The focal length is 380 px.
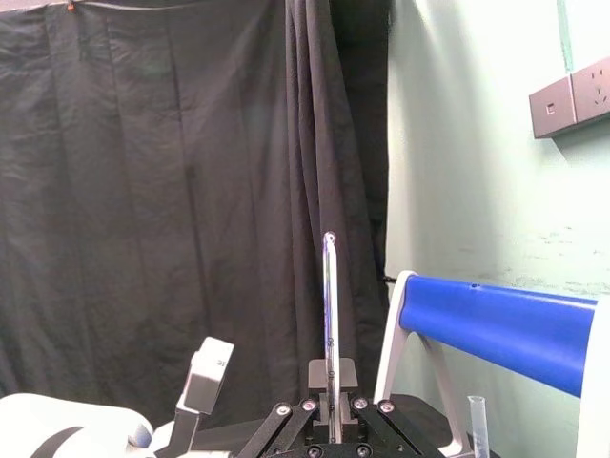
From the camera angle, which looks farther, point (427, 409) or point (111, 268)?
point (111, 268)

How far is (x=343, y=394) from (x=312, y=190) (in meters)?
0.866

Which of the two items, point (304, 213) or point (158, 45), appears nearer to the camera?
point (304, 213)

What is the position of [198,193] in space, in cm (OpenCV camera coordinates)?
(-34.4, -13.1, 117.3)

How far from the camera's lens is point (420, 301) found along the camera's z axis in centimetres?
47.2

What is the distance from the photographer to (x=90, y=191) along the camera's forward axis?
3.816 ft

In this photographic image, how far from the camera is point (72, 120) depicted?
116.7cm

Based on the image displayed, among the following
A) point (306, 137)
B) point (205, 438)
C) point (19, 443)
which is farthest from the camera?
point (306, 137)

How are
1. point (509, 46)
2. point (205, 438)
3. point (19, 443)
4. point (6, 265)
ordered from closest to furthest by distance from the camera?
point (19, 443) → point (205, 438) → point (509, 46) → point (6, 265)

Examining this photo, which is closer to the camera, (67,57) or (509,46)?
(509,46)

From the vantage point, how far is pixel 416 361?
48.69 inches

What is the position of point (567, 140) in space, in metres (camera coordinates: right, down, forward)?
(0.473, -0.173, 0.680)

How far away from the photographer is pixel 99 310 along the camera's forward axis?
1.159 meters

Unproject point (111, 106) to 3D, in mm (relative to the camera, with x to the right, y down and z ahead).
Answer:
(-617, -404, 1168)

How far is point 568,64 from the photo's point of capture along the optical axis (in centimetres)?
66.0

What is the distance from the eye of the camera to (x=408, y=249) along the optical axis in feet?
4.228

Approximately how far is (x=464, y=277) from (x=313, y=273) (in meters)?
0.407

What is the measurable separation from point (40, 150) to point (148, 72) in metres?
0.416

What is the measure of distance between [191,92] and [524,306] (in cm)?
114.3

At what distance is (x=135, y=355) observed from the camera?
1.162 m

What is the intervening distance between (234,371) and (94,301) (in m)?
0.487

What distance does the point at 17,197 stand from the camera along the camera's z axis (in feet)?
3.797

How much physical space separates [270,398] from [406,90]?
3.503 feet
